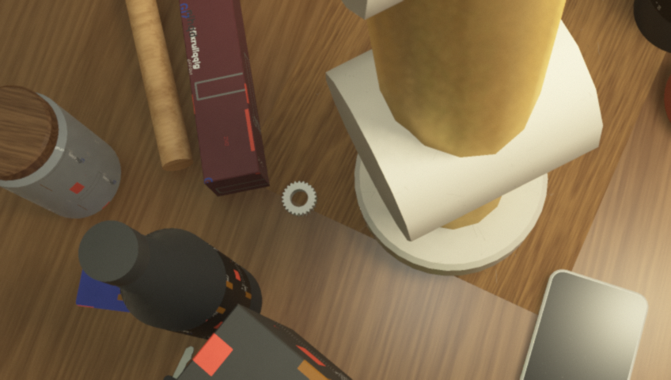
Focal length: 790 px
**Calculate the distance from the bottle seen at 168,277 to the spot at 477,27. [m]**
0.231 m

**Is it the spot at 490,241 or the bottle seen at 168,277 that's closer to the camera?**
The bottle seen at 168,277

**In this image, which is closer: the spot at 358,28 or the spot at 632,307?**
The spot at 632,307

